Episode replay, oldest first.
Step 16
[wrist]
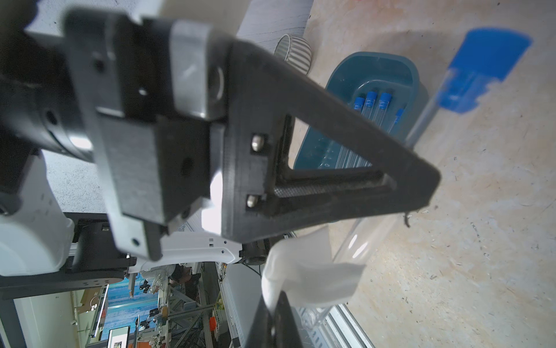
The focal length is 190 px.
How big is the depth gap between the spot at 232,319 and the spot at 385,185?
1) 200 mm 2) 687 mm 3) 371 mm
2
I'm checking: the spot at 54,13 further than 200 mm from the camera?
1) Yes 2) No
1
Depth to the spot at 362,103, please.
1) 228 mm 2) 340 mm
2
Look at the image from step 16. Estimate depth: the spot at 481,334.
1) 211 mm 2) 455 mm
1
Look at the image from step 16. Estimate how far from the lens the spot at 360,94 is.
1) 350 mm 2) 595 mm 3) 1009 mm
1
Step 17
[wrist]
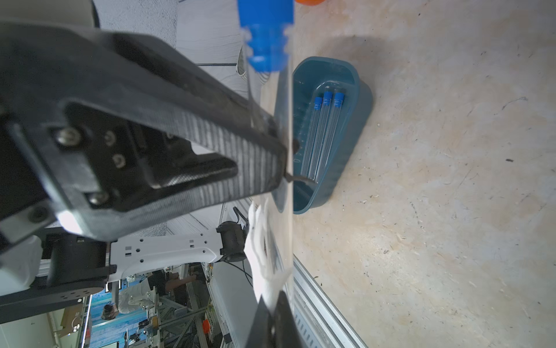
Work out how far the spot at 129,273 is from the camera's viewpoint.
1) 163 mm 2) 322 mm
2
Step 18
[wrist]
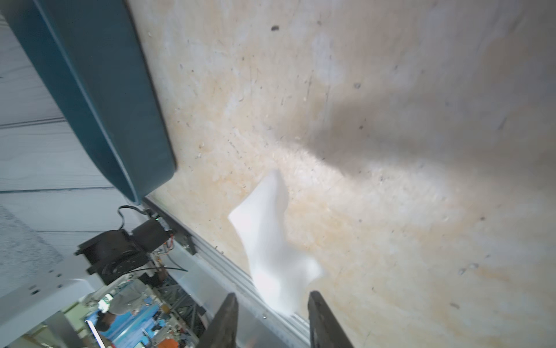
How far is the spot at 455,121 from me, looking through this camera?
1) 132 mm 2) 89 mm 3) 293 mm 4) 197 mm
2
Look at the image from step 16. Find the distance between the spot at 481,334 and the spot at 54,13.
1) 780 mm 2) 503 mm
1
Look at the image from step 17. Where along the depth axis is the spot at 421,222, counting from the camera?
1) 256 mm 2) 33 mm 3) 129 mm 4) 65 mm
1
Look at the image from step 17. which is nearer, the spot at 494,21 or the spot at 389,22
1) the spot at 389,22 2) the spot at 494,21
2
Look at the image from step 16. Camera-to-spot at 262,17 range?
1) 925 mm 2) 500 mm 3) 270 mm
2
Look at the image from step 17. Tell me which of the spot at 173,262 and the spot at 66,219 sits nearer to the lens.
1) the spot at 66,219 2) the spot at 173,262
1
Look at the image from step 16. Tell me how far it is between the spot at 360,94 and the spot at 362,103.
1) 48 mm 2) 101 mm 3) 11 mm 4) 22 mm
4
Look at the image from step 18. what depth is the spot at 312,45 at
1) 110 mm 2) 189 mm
1
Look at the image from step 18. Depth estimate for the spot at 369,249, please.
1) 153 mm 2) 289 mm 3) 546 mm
1
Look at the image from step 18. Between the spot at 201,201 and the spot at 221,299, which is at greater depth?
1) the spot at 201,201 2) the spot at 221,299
2
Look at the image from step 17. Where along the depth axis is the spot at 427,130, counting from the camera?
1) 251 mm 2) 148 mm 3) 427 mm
1
